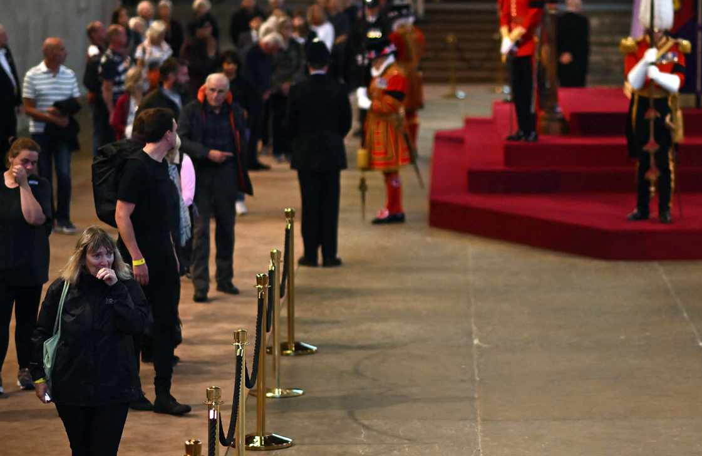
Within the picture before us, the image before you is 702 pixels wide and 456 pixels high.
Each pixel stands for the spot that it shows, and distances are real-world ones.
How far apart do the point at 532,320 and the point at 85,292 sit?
534 centimetres

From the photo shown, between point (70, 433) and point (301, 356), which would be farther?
point (301, 356)

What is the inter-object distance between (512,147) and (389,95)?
183 centimetres

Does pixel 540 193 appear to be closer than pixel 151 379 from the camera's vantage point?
No

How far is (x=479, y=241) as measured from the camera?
52.3 feet

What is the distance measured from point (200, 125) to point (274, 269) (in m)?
2.90

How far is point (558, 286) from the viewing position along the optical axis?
45.8 ft

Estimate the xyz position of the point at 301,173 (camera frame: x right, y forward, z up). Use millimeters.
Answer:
(-391, 14378, 429)

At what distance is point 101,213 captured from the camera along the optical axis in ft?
34.6

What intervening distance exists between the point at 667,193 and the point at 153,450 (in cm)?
664

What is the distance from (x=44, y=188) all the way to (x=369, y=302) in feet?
11.3

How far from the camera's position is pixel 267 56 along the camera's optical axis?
65.7ft

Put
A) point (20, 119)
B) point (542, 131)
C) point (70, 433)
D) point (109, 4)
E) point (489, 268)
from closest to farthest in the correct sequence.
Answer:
point (70, 433) → point (489, 268) → point (542, 131) → point (20, 119) → point (109, 4)

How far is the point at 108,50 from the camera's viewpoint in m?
17.7

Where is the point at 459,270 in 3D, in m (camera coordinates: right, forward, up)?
(0.88, 14.65, -0.35)

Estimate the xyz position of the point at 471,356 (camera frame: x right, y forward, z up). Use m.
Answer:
(0.79, 11.87, -0.84)

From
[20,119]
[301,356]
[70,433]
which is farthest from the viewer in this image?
[20,119]

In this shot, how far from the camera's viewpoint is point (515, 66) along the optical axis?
56.6 feet

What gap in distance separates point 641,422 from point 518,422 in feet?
2.31

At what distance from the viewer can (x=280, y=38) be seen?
64.8 feet

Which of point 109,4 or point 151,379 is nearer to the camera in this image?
point 151,379

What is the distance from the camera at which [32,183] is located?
10654 mm

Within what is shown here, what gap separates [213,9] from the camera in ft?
106
